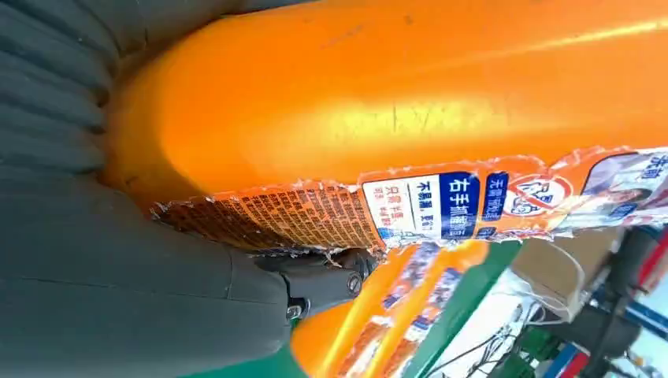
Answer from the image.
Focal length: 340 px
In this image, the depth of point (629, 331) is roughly 1236mm.
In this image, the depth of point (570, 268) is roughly 663mm.
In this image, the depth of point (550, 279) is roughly 678mm.
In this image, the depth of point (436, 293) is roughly 408mm.
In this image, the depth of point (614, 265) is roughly 655mm.
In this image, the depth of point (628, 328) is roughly 1238mm.
